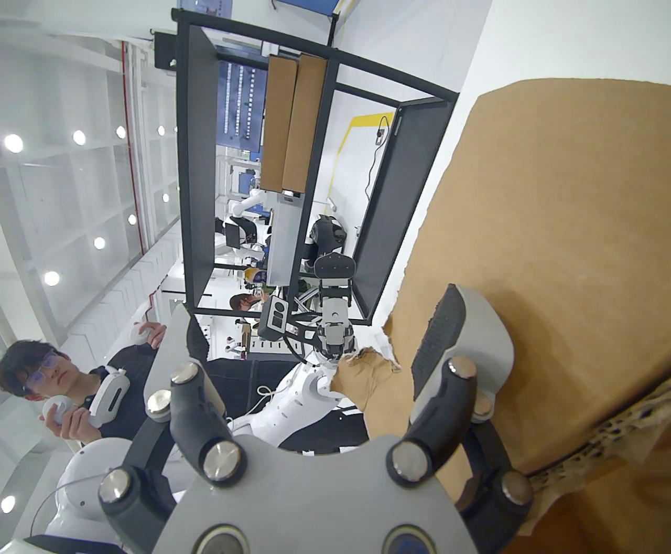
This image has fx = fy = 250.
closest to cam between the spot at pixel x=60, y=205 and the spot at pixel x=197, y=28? the spot at pixel x=197, y=28
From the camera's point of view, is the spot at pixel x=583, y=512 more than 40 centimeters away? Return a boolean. false
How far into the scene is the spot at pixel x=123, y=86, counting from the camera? roughly 385.8 centimeters
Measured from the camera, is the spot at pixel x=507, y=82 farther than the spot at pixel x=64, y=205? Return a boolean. false
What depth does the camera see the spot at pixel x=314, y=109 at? roughly 61.6 centimeters
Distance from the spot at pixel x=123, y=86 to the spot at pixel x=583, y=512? roughly 611.3 centimeters
